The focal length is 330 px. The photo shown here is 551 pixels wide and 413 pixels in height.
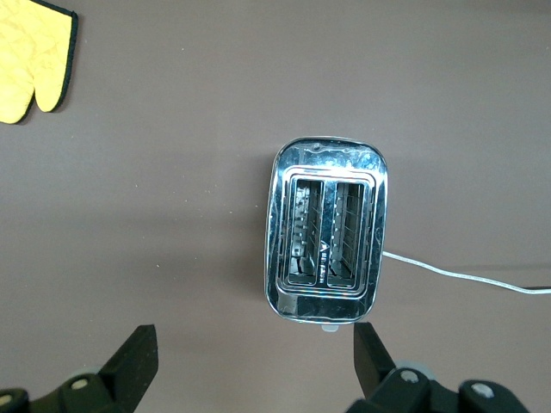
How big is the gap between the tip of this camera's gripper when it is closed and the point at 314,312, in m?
0.31

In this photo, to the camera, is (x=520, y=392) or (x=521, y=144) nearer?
(x=521, y=144)

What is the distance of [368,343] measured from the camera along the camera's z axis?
5.01 inches

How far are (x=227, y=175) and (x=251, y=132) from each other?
3.52 inches

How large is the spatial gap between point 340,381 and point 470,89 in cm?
59.6

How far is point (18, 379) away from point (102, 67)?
623 millimetres

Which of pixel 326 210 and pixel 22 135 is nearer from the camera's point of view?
pixel 326 210

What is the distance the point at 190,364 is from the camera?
643 millimetres

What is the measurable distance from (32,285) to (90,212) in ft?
0.60

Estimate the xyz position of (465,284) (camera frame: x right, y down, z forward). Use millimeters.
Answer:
(353, 144, 621)

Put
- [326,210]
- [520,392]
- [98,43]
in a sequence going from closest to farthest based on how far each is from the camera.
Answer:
[326,210] → [98,43] → [520,392]

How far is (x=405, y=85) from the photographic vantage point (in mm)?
592

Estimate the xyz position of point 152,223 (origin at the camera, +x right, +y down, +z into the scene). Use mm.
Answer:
(-233, 29, 620)

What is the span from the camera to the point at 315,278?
0.45m

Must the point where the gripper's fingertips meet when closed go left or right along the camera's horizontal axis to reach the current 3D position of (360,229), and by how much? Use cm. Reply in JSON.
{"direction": "right", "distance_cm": 12.2}

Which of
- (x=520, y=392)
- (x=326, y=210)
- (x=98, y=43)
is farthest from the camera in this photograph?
(x=520, y=392)

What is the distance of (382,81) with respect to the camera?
59.2 cm

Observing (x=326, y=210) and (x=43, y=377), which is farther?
(x=43, y=377)

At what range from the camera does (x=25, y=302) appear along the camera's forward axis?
0.63 meters

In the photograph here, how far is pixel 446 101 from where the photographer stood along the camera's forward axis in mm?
594

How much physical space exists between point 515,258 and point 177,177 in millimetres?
645

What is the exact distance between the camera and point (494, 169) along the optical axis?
60.3 centimetres

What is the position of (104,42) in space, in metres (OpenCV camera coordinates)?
(-0.311, -0.297, 0.593)

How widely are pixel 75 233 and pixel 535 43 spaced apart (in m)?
0.90

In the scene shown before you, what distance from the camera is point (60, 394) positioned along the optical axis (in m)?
0.10

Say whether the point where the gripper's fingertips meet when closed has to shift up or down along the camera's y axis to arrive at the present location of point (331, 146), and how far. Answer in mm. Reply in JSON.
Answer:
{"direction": "up", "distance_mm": 138}

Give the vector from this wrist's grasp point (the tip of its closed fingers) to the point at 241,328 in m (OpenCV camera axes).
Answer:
(-0.058, 0.171, 0.473)
